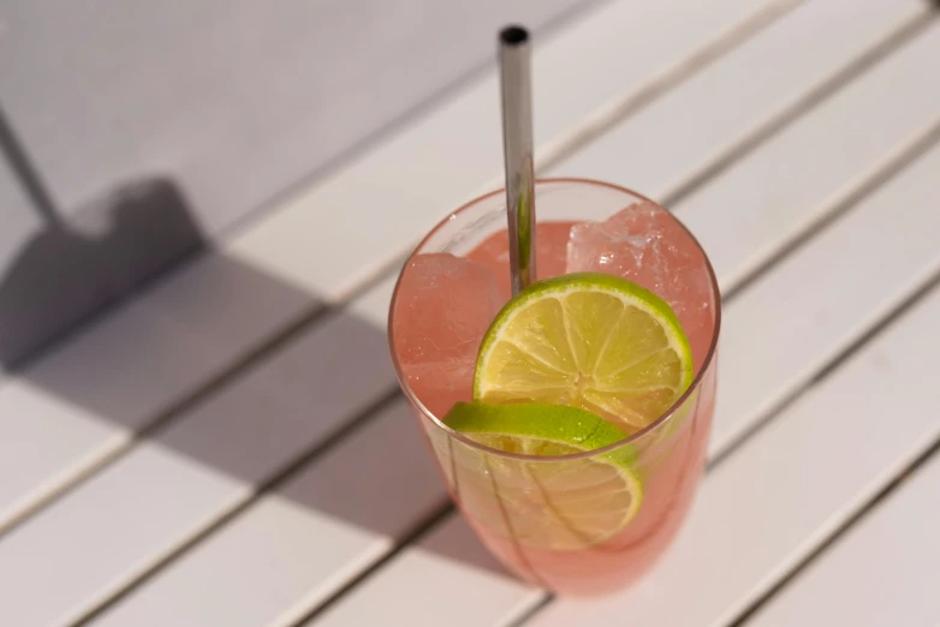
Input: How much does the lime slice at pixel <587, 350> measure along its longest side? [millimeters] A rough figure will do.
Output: Approximately 52 millimetres.
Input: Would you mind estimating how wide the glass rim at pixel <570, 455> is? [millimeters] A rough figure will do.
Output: 82 millimetres
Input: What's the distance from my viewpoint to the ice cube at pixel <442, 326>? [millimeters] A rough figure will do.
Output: Its depth is about 416 millimetres.
